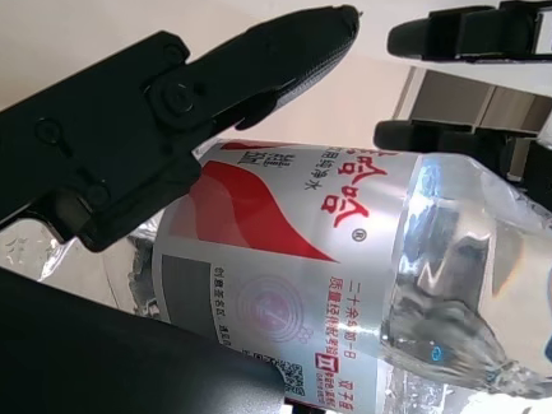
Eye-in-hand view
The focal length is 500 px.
Estimate how far from the lens the bottle at pixel x=367, y=283 is. [cm] Reply in plain English. -> Roughly 8.5 cm.
Compute the norm of the vector from point x=145, y=92 to point x=56, y=190. [cm] Reply in plain English. -> Best guess: 2.3 cm.
